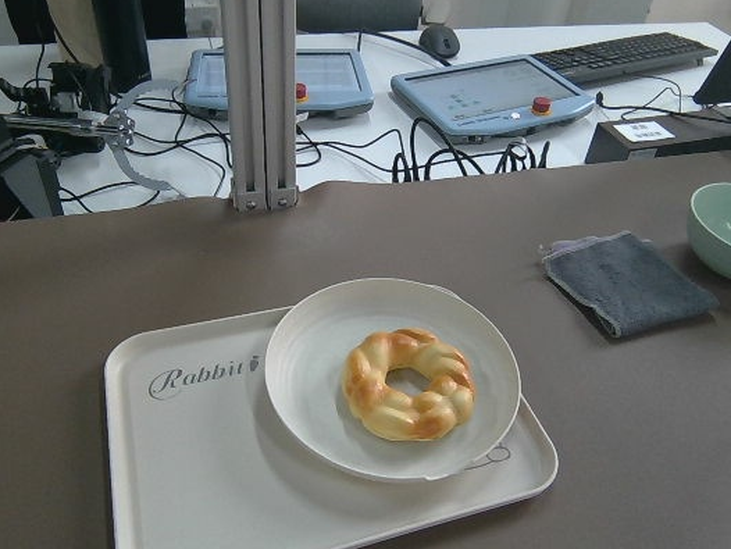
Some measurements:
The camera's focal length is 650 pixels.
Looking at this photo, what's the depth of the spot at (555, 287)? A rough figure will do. 63 centimeters.
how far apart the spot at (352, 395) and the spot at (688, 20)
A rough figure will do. 229 centimeters.
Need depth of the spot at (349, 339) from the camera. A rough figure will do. 55 centimeters.
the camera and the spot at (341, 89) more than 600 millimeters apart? Yes.
